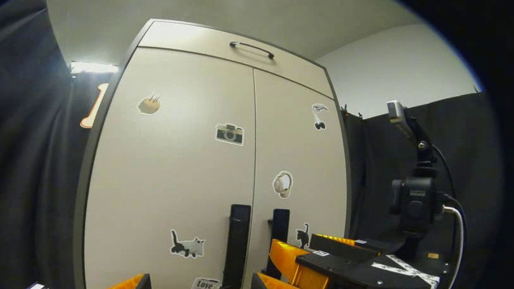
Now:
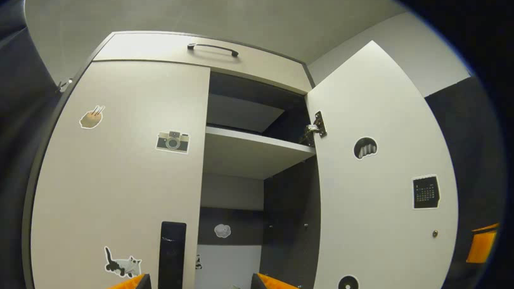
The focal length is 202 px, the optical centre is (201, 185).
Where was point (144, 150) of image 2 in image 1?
[204, 140]
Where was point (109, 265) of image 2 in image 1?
[175, 247]
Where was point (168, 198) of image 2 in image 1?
[228, 185]
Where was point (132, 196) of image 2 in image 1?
[197, 181]
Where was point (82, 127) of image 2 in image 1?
[140, 112]
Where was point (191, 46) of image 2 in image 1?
[233, 44]
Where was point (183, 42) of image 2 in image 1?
[223, 38]
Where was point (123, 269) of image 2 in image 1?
[188, 250]
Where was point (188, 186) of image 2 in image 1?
[244, 174]
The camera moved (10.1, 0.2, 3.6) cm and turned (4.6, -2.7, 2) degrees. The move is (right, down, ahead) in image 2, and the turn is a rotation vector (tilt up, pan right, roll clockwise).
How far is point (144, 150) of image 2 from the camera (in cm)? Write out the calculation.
In image 1: (204, 140)
Lens distortion: too large to triangulate
Depth by eye ≈ 28.1 cm
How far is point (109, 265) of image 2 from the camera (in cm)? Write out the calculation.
In image 1: (175, 247)
Lens distortion: too large to triangulate
Depth by eye ≈ 23.3 cm
